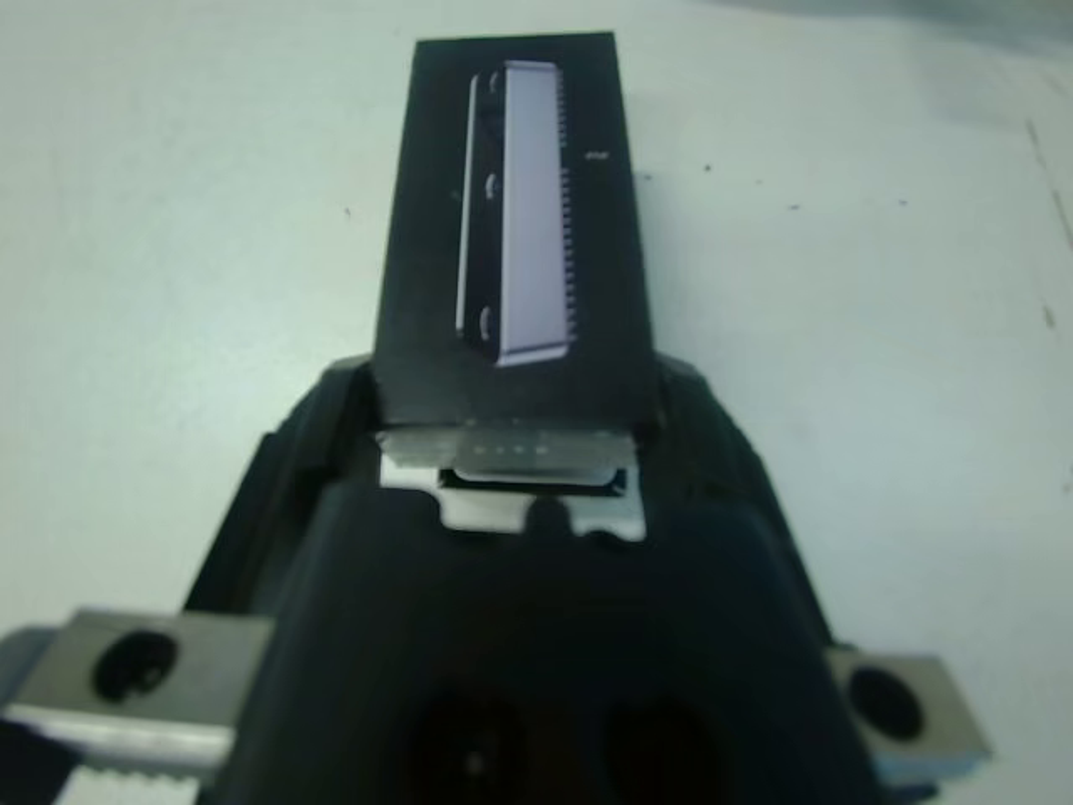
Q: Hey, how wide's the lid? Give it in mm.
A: 53
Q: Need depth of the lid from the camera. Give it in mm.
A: 104
